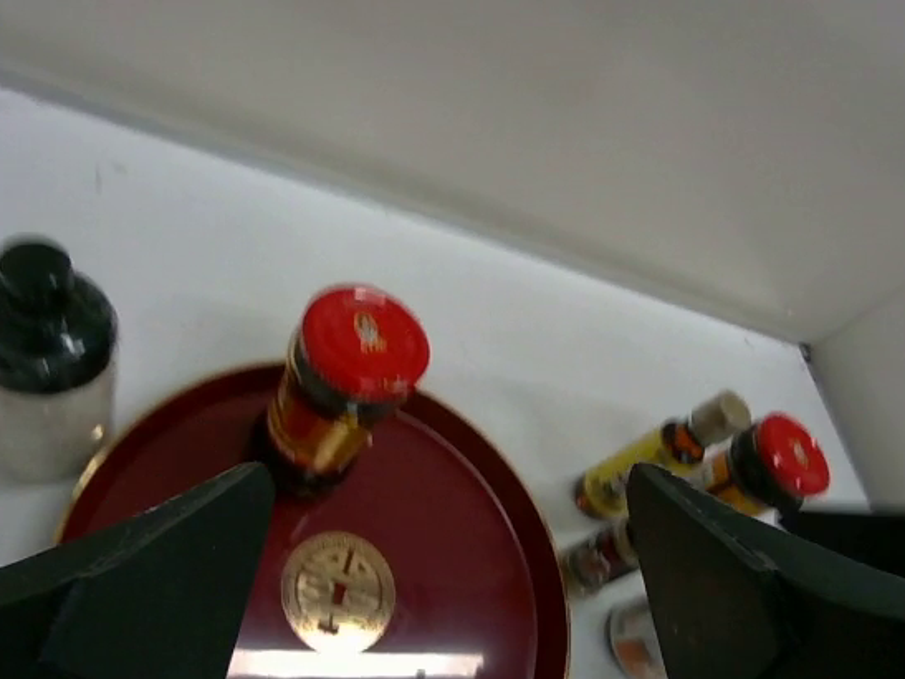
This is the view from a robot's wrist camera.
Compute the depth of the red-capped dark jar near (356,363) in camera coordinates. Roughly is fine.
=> About 30 cm
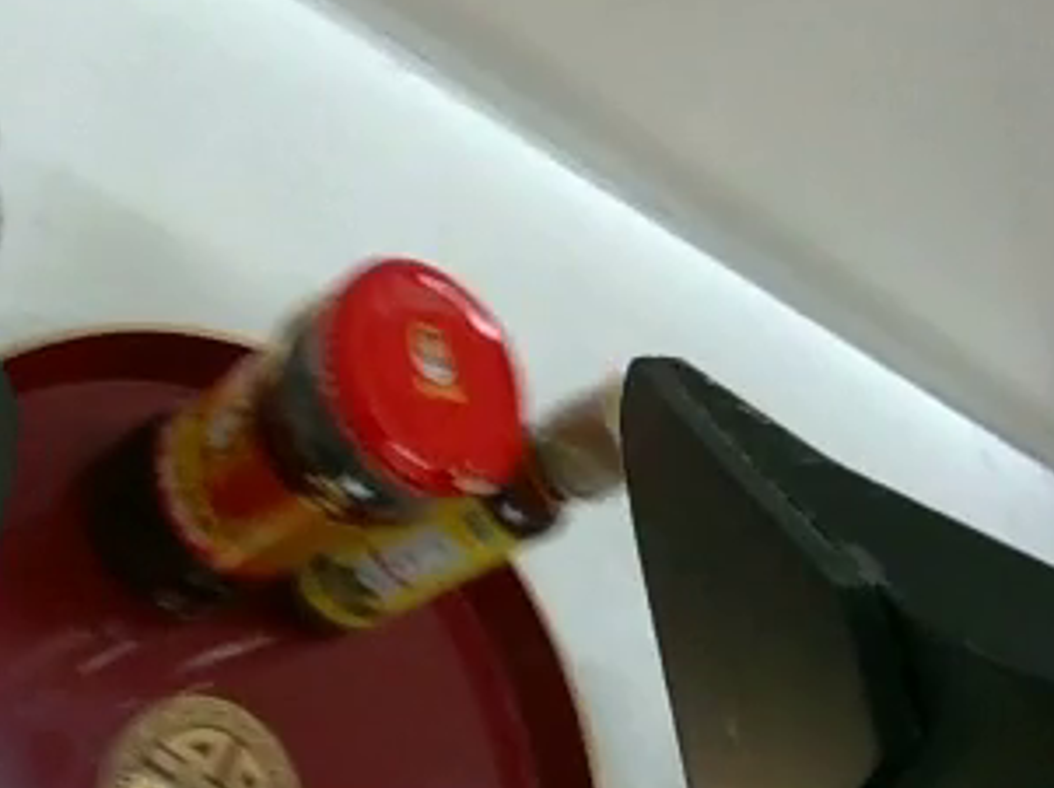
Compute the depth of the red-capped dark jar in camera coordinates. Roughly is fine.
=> About 33 cm
